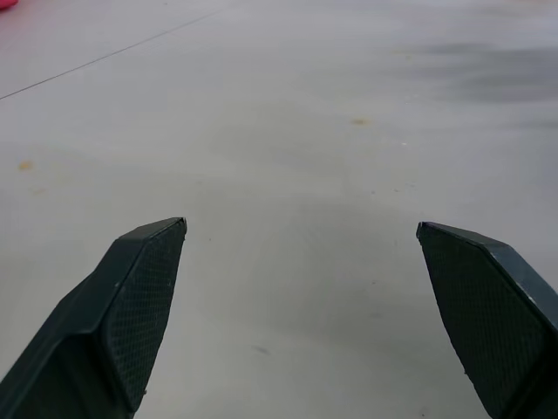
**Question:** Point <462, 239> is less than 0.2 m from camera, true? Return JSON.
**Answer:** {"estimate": true}

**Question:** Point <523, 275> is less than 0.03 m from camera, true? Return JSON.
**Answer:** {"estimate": false}

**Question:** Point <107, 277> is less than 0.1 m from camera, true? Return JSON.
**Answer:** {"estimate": true}

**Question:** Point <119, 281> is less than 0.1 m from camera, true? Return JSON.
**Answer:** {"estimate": true}

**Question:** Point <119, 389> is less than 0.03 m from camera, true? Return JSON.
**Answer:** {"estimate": false}

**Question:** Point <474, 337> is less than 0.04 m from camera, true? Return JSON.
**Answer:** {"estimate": false}

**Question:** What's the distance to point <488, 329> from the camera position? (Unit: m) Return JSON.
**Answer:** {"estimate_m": 0.069}

